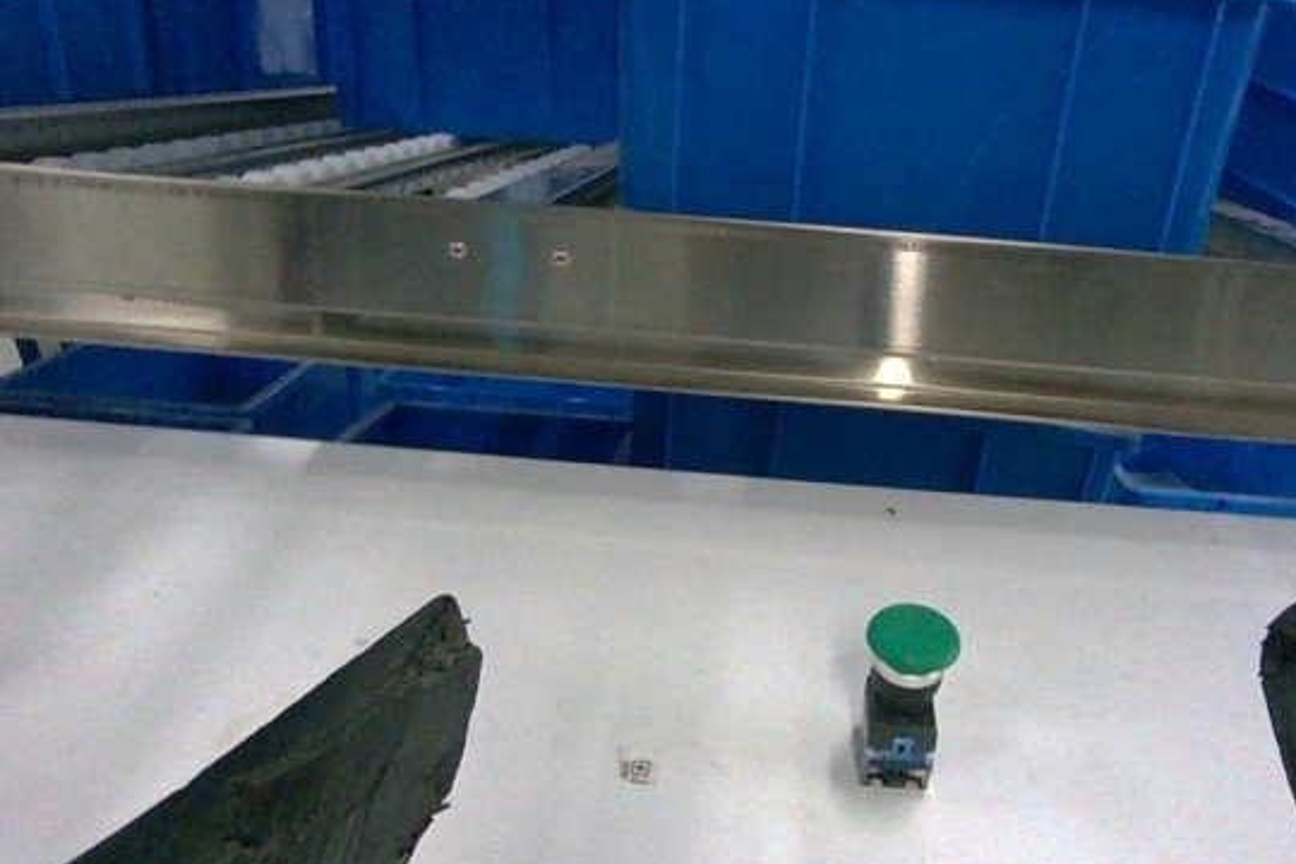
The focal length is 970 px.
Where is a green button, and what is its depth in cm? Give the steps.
Location: (915, 637)
Endpoints: (867, 639), (958, 639)
Span in pixels = 958 - 867 = 91 px
Actual span ≈ 3.7 cm
Depth = focal length · actual span / span in pixels = 970 · 3.7 / 91 = 39.4 cm
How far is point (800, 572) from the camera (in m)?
0.532
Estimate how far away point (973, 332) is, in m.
0.514
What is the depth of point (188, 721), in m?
0.424
